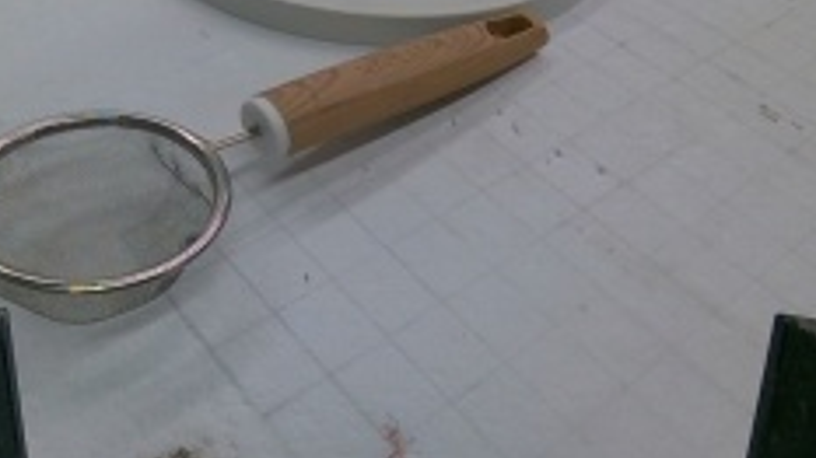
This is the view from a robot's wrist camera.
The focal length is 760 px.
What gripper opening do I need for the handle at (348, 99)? I'd say 19 mm.
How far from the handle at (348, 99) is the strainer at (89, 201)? Somewhere around 82 mm.
